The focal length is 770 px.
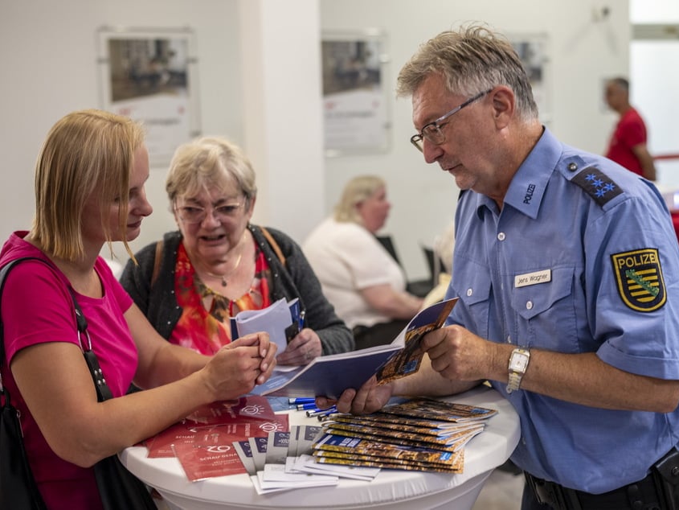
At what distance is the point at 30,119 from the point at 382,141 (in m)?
2.75

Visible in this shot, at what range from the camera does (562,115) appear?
7120mm

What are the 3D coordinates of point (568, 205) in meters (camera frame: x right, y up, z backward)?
(0.49, 0.11, -1.65)

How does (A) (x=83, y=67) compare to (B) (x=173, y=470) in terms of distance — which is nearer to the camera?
(B) (x=173, y=470)

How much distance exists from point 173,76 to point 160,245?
3.47m

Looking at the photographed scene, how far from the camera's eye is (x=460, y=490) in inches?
58.0

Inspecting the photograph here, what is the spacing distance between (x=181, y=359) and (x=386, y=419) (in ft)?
2.02

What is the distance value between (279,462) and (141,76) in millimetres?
4631

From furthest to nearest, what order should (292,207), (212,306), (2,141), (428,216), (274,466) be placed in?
(428,216), (2,141), (292,207), (212,306), (274,466)

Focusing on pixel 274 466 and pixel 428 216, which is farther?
pixel 428 216

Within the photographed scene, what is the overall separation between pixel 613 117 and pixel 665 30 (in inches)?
54.5

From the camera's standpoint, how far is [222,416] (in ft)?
5.71

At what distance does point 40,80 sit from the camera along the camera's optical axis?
17.3 feet

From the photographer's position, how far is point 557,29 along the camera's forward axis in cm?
704

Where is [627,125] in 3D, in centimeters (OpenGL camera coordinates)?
(250, 112, -668)

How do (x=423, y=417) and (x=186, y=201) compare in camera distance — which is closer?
(x=423, y=417)

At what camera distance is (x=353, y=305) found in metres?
4.32

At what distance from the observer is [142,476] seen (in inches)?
58.2

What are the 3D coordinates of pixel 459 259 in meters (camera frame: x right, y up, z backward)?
(0.30, -0.01, -1.95)

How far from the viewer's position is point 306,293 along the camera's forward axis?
99.6 inches

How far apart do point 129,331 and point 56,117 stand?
12.8 ft

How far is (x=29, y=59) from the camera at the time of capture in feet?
17.2

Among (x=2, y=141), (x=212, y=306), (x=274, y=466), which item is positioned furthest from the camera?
(x=2, y=141)
